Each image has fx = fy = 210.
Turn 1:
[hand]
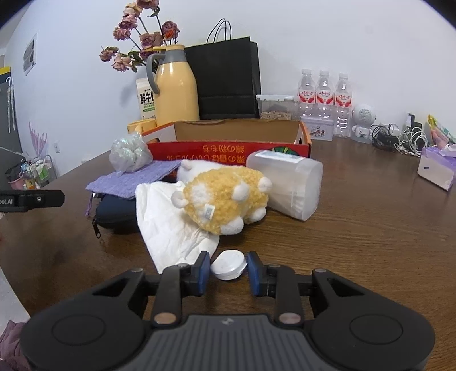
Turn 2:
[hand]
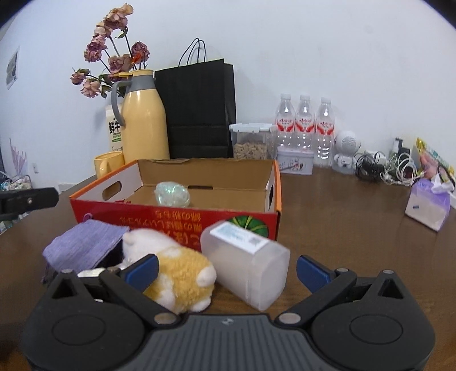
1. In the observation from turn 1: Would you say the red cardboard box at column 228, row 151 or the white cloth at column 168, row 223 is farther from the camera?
The red cardboard box
